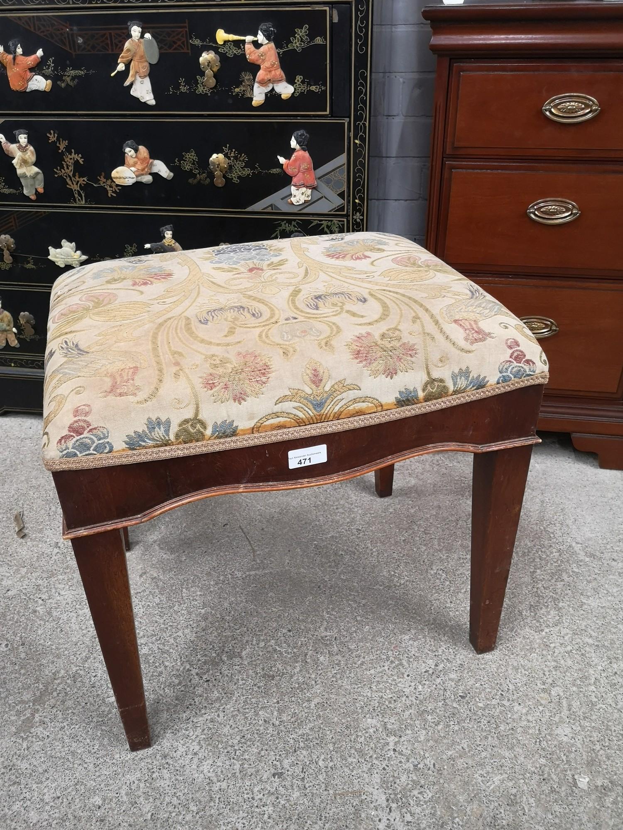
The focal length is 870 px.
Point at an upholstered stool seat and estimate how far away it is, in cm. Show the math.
Pixel: (275, 399)
Opposite edges: (43, 432), (545, 362)
Size in the image = √((545 − 43)² + (432 − 362)²) = 507 px
Actual size ≈ 52.4 cm
Distance from the camera = focal length × actual size / size in the image = 870 × 52.4 / 507 = 89.9 cm
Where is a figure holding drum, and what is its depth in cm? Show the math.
Pixel: (138, 62)
Opposite edges: (136, 20), (141, 100)
Size in the image = √((141 − 136)² + (100 − 20)²) = 80 px
Actual size ≈ 12.4 cm
Distance from the camera = focal length × actual size / size in the image = 870 × 12.4 / 80 = 134.8 cm
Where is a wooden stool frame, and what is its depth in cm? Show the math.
Pixel: (268, 471)
Opposite edges: (79, 561), (537, 441)
Size in the image = √((537 − 79)² + (561 − 441)²) = 473 px
Actual size ≈ 49.7 cm
Distance from the camera = focal length × actual size / size in the image = 870 × 49.7 / 473 = 91.4 cm
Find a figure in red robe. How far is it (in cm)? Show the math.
Pixel: (266, 65)
Opposite edges: (260, 24), (284, 100)
Size in the image = √((284 − 260)² + (100 − 24)²) = 80 px
Actual size ≈ 12.0 cm
Distance from the camera = focal length × actual size / size in the image = 870 × 12.0 / 80 = 130.5 cm
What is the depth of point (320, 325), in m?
0.90
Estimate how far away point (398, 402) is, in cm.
88.1
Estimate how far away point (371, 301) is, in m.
0.94
